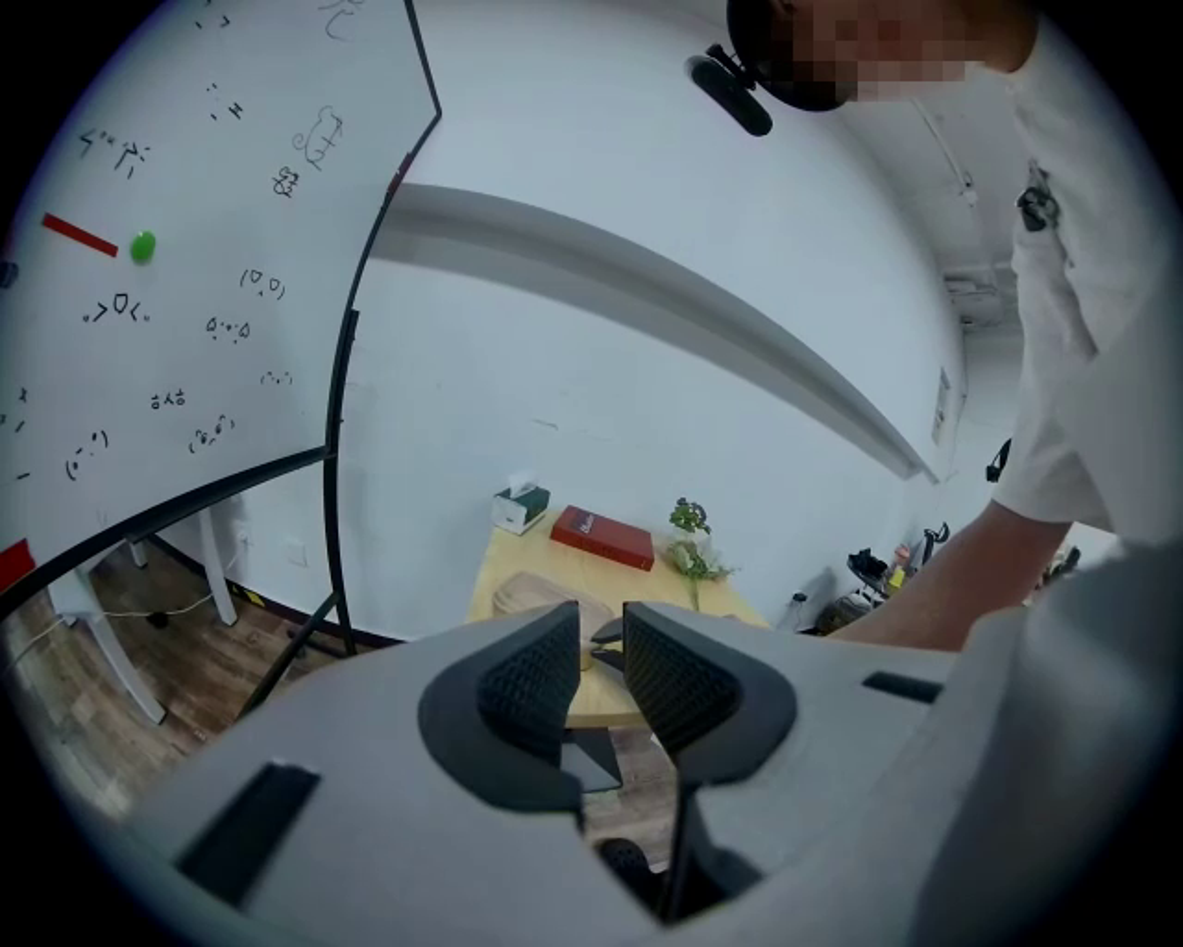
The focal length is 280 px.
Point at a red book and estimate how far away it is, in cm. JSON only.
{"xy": [585, 531], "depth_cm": 65.5}
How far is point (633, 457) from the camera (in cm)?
85.1
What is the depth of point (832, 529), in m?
1.255
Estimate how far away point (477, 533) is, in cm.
79.9
